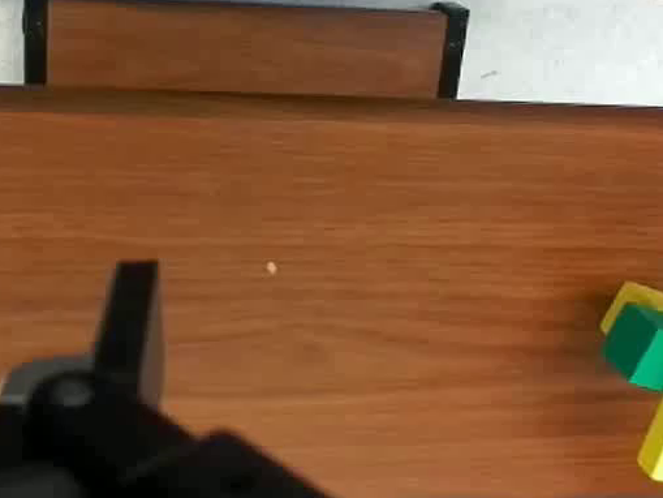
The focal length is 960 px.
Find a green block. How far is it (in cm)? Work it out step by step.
Pixel: (641, 333)
Opposite edges: (631, 382), (655, 310)
Size in pixels = √((655 − 631)² + (382 − 310)²) = 76 px
True size ≈ 3.5 cm
Depth = focal length × true size / size in pixels = 960 × 3.5 / 76 = 44.2 cm
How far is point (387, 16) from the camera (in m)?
1.200
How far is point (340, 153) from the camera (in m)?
0.444
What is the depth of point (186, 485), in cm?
9.1
